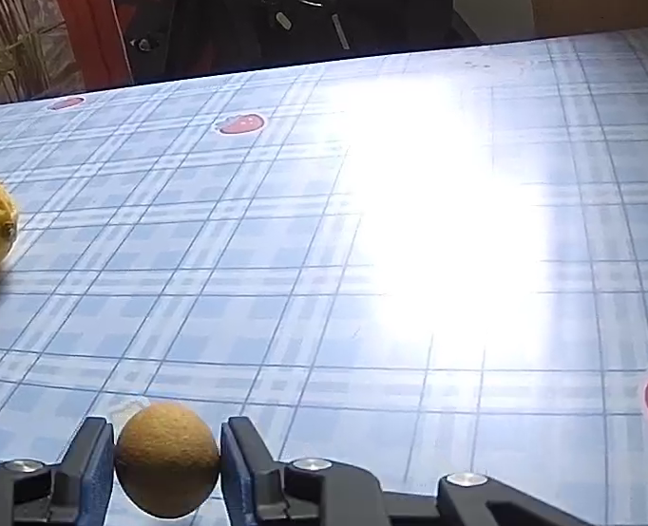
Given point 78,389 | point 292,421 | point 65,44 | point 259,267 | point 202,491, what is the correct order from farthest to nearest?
point 65,44 > point 259,267 > point 78,389 > point 292,421 > point 202,491

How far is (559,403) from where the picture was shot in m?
0.19

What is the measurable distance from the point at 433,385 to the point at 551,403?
36mm

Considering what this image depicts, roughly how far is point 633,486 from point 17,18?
3.841 ft

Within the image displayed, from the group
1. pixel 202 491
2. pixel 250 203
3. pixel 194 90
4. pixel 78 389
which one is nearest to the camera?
pixel 202 491

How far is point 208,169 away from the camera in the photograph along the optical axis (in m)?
0.35

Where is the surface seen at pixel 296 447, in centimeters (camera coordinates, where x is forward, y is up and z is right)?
(19.3, -5.1, -0.6)

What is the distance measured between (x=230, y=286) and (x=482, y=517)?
0.19 metres

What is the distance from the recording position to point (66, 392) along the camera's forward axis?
0.746ft

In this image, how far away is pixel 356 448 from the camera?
0.19m

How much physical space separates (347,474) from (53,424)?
148 mm

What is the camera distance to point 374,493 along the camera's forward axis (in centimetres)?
9.3

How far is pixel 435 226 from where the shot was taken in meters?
0.27

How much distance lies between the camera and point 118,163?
376 mm

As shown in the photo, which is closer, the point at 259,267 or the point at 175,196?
the point at 259,267

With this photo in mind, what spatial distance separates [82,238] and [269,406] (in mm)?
152

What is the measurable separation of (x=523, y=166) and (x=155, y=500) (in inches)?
8.61

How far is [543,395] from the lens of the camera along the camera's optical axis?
192mm

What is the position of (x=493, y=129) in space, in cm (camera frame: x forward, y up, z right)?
(32.7, 6.2, 8.2)

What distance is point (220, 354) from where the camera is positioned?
0.23 meters

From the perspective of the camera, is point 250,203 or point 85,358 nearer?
point 85,358

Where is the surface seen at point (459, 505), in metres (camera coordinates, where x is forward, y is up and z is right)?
(0.086, -0.030, 0.018)
